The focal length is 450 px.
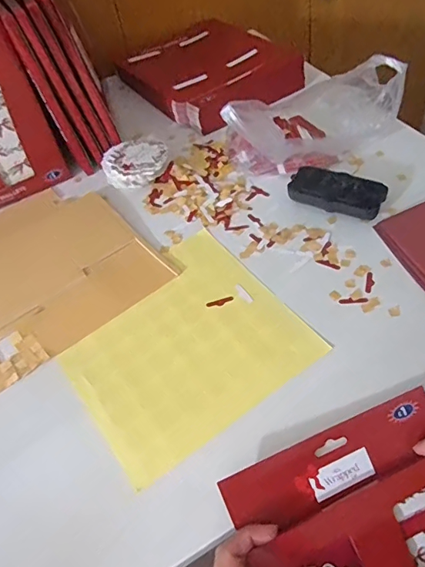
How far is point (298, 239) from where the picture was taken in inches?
20.49

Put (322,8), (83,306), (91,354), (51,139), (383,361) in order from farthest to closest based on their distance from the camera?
(322,8) → (51,139) → (83,306) → (91,354) → (383,361)

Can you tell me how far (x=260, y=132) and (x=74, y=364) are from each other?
0.338 metres

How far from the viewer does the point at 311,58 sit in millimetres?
1046

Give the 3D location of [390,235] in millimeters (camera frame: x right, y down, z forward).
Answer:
(202, -53, 500)

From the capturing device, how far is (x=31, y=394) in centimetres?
44.4

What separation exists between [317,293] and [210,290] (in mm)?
115

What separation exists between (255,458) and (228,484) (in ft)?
0.108

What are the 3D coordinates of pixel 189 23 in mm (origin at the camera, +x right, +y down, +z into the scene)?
(-38, -471, 894)

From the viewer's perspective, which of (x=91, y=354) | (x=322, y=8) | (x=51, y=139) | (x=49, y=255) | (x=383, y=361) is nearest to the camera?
(x=383, y=361)

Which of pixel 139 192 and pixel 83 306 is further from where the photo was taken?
pixel 139 192

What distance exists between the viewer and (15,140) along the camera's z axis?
23.14 inches

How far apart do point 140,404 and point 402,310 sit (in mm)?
270

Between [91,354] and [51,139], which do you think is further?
[51,139]

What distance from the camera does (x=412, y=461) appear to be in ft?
1.149

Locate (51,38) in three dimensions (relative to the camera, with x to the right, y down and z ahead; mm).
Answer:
(-174, -265, 549)

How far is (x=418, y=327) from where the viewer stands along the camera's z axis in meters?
0.417

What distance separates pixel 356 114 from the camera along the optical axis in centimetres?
61.5

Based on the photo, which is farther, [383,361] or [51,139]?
[51,139]

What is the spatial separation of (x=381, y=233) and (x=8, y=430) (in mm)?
439

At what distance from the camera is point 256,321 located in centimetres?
45.6

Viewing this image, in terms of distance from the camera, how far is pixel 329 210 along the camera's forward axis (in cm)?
53.2

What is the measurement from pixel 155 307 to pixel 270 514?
0.785ft
